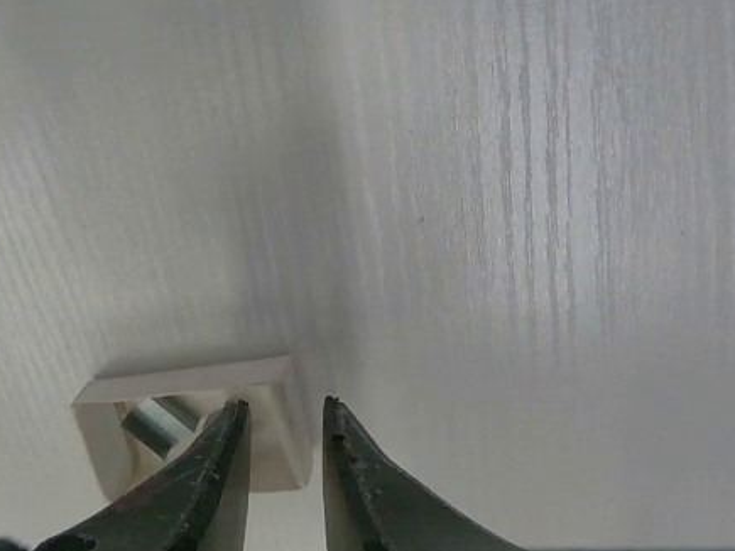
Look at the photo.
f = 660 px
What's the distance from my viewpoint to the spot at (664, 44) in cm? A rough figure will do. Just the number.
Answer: 14
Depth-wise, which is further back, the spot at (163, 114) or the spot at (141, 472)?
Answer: spot at (141, 472)
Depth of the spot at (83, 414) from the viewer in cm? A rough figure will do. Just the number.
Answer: 16
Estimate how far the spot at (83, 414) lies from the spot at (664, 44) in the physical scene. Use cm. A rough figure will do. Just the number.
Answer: 15
